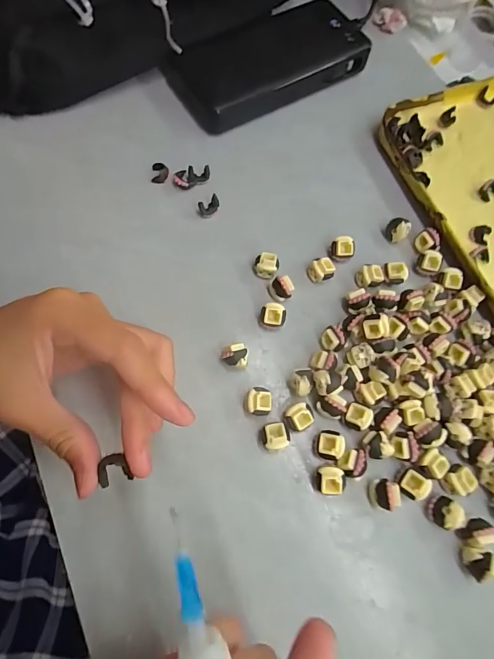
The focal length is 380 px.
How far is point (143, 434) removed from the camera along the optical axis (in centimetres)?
16.6

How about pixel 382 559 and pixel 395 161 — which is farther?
pixel 395 161

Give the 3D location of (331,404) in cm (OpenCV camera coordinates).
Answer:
(4.9, 4.4, 21.9)

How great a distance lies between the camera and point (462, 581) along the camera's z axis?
0.21 metres

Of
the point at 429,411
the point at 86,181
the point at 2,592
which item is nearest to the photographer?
the point at 429,411

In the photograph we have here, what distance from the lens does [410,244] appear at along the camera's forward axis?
0.890 feet

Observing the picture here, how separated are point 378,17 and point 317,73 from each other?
0.364 ft

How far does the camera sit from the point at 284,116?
0.30 meters

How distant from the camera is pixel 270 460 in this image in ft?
0.73

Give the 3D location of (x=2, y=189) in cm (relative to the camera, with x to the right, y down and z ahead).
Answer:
(-17.3, -9.9, 26.0)

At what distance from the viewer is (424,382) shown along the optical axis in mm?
213

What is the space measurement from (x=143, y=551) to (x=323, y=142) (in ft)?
1.01

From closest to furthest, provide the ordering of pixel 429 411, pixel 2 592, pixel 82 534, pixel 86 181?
1. pixel 82 534
2. pixel 429 411
3. pixel 86 181
4. pixel 2 592

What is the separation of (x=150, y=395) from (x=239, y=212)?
0.550ft

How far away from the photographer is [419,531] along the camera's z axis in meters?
0.22

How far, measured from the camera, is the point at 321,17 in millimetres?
312

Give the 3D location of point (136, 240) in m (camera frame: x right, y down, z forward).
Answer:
(-0.077, -0.062, 0.259)

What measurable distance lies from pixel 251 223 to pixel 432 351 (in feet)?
0.49

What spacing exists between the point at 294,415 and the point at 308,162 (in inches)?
7.69

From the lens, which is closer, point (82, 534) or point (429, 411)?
point (82, 534)

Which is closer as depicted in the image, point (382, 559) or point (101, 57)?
point (382, 559)

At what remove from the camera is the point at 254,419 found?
0.23m

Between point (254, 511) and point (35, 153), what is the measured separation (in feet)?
0.96
